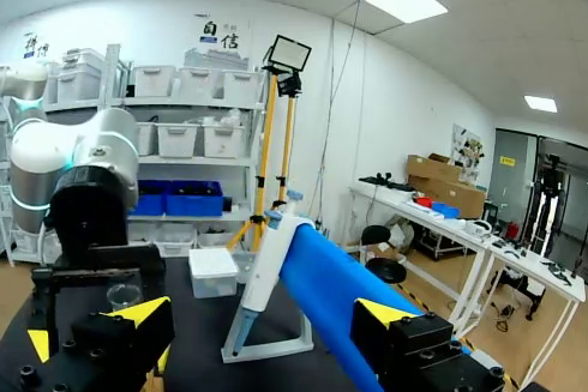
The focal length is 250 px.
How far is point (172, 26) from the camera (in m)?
1.768
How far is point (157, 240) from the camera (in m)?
1.937
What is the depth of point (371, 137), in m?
2.684
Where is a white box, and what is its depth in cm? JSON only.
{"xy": [213, 265], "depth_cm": 56.7}
